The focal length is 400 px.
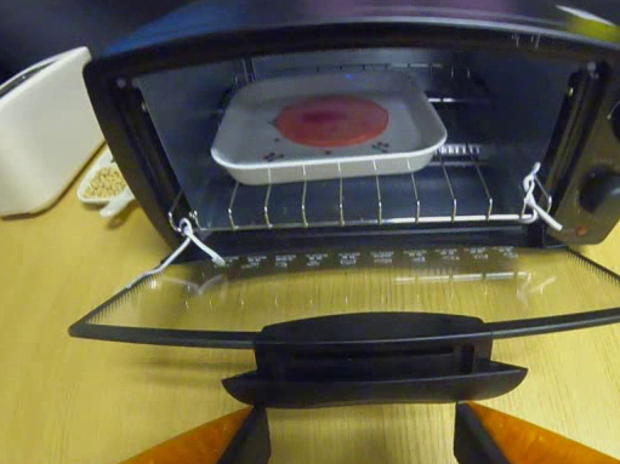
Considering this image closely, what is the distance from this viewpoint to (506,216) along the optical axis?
24.5cm

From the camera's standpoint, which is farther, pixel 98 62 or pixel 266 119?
pixel 266 119

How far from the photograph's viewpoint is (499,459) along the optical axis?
89mm

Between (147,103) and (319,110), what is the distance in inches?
5.23

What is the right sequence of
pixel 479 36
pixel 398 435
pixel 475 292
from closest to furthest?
1. pixel 479 36
2. pixel 398 435
3. pixel 475 292

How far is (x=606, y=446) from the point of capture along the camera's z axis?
0.497 ft

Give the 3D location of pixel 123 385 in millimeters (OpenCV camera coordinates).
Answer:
(-134, 119, 236)

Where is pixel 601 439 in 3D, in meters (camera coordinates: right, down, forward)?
(0.168, 0.141, 0.156)

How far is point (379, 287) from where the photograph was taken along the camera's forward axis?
261 mm

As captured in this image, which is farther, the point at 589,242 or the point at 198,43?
the point at 589,242

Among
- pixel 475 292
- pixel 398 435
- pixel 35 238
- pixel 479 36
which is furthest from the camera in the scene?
pixel 35 238

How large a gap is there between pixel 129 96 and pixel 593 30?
26.7 cm

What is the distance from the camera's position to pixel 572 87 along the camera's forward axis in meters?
0.171

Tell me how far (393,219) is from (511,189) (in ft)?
0.305

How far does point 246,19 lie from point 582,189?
23.1 centimetres

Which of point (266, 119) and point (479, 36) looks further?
point (266, 119)

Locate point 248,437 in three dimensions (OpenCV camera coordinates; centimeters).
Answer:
(-2.4, 8.1, 12.0)

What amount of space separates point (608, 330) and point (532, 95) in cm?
19.5

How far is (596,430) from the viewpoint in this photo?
0.162m

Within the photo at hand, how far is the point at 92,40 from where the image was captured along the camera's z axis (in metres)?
0.533

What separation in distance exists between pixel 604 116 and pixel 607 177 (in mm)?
50

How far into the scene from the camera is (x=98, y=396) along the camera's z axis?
23.0 cm

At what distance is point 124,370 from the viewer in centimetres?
24.6
